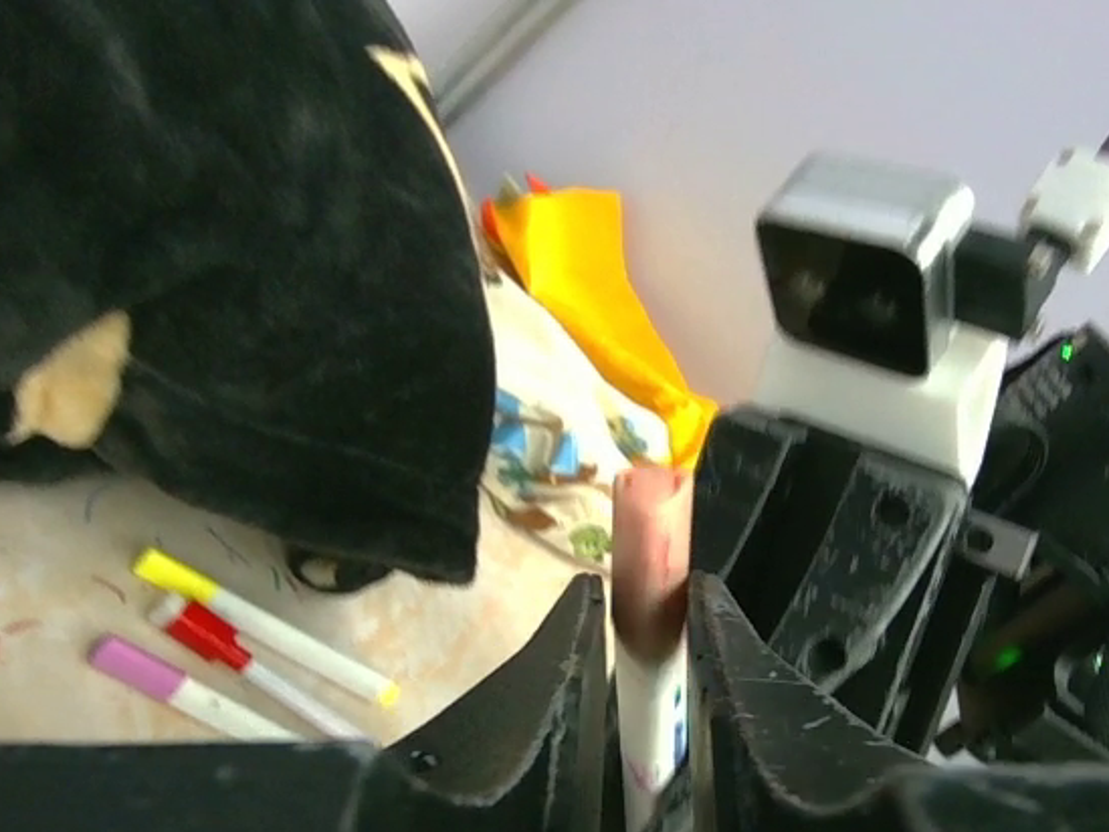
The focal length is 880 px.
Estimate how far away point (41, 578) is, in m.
0.307
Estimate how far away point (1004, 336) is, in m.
0.190
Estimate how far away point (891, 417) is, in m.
0.204
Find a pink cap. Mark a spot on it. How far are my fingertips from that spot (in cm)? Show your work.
Where the fingertips would meet: at (646, 598), depth ≈ 14.9 cm
Pink cap: at (118, 657), depth ≈ 30.7 cm
Forward = object depth - fingertip depth = 30.7 - 14.9 = 15.8 cm
Right of the fingertips ≈ -18.7 cm
Down from the fingertips ≈ 4.2 cm
Straight-line distance = √(forward² + right² + down²) = √(15.8² + (-18.7)² + 4.2²) = 24.8 cm
